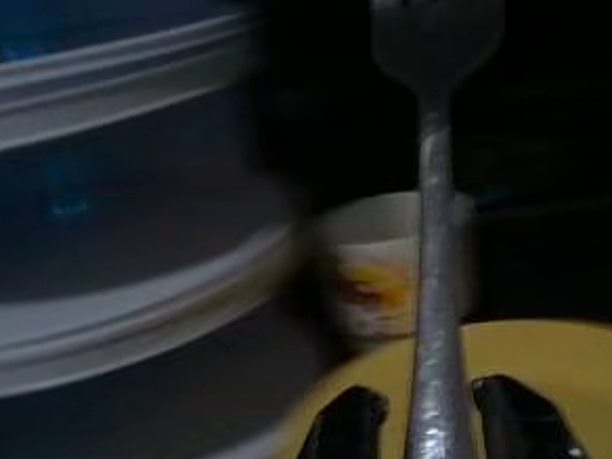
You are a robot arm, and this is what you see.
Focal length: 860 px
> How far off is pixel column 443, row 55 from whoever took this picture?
Roughly 13.8 centimeters.
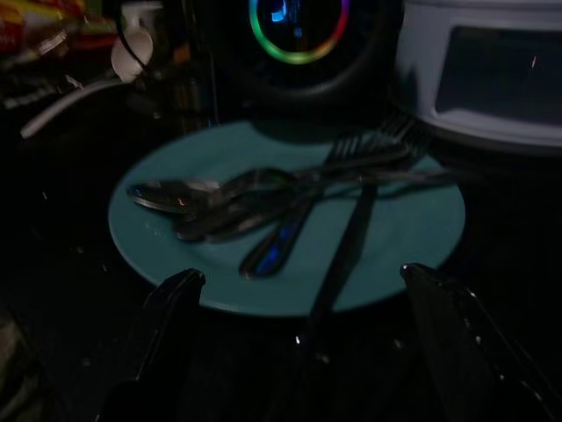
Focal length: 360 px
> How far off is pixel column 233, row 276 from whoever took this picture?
Roughly 16.7 centimeters.
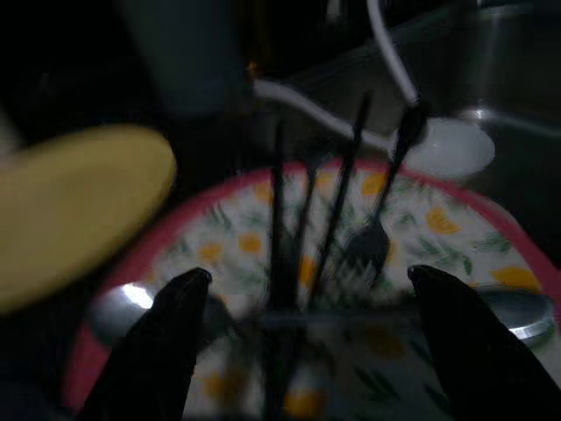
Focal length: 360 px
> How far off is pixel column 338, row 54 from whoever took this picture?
Roughly 44.2 centimeters.
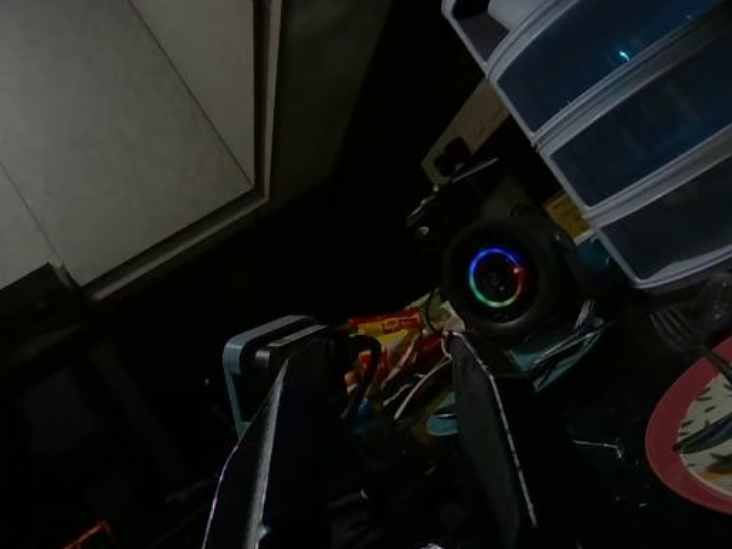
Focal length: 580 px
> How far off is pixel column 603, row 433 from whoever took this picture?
Roughly 40.4 centimeters.
